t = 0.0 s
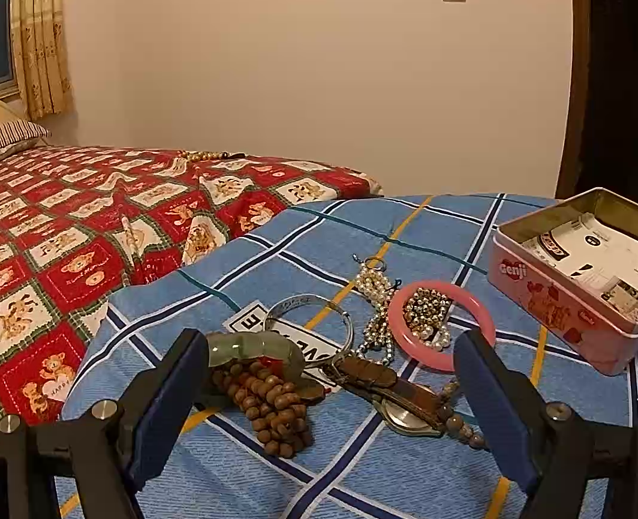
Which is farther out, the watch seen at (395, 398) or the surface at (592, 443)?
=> watch seen at (395, 398)
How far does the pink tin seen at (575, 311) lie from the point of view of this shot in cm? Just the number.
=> 21.0
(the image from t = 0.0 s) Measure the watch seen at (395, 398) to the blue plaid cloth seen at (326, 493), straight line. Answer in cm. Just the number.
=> 6.7
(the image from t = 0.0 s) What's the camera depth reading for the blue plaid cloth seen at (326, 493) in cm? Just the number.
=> 15.0
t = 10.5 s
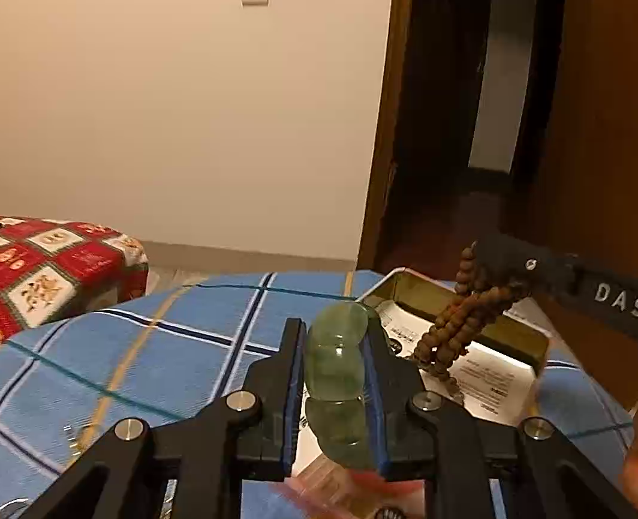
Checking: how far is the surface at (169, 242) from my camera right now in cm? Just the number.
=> 141.6
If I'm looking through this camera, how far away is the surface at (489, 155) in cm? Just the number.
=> 283.6
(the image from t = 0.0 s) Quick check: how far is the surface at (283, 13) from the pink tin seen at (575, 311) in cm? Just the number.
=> 157.5
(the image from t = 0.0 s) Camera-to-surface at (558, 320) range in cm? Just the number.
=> 22.8
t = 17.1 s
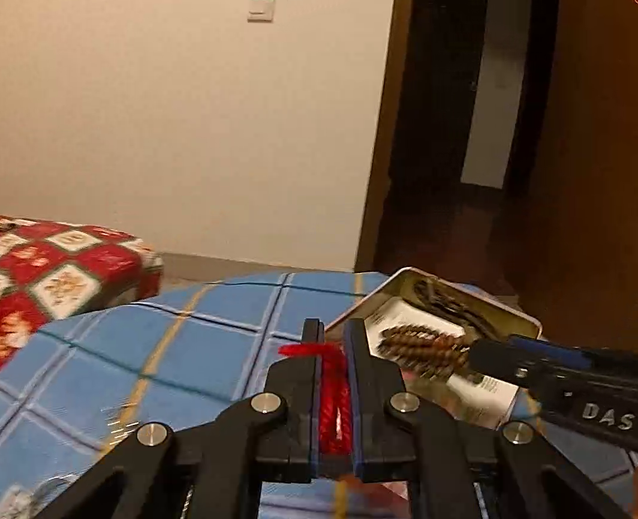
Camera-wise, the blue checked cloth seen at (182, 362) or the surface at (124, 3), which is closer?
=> blue checked cloth seen at (182, 362)
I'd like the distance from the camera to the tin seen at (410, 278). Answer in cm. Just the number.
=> 36.2
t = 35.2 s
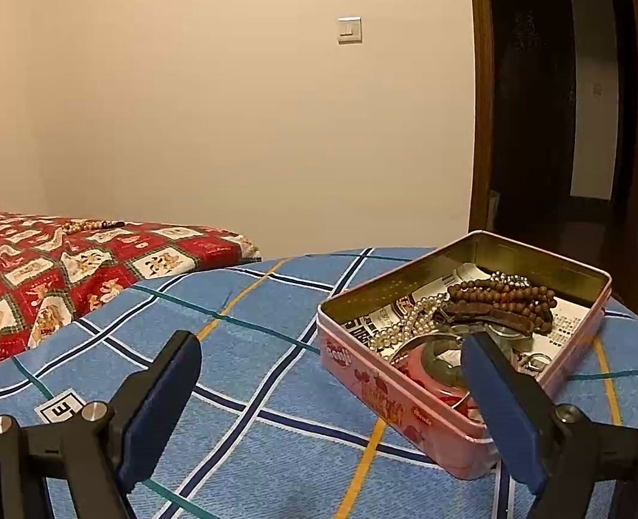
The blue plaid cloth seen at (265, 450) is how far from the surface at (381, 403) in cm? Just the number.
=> 7.5
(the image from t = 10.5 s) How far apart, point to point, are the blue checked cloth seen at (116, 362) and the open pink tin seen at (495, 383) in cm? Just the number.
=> 30.1
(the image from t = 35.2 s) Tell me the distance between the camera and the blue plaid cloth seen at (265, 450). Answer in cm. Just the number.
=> 19.6
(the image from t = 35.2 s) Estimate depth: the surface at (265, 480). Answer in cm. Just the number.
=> 17.5
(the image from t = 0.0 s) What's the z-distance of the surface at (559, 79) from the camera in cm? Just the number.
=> 98.0
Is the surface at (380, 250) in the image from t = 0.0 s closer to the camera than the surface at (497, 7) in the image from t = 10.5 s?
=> yes
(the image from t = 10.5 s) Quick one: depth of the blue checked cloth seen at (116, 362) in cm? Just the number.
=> 25.3
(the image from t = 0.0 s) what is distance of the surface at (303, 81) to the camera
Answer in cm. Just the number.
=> 143.6
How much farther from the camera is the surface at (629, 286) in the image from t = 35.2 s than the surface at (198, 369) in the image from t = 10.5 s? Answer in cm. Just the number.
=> 95.9
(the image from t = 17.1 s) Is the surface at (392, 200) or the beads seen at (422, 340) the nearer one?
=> beads seen at (422, 340)
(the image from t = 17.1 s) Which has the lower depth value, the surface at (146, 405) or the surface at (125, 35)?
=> surface at (146, 405)
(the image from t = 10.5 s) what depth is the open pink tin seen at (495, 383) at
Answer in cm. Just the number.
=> 26.1
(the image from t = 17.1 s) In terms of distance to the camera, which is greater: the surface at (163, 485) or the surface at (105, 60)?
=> surface at (105, 60)
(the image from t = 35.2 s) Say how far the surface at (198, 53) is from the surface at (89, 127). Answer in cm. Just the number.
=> 78.7
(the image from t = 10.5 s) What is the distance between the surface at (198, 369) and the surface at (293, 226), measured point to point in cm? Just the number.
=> 114.2
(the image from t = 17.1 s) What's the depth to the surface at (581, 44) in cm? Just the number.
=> 102.6
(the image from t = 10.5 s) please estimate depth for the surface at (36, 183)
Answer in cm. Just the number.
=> 125.6
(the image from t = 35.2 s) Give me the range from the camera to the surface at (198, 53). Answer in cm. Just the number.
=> 129.3
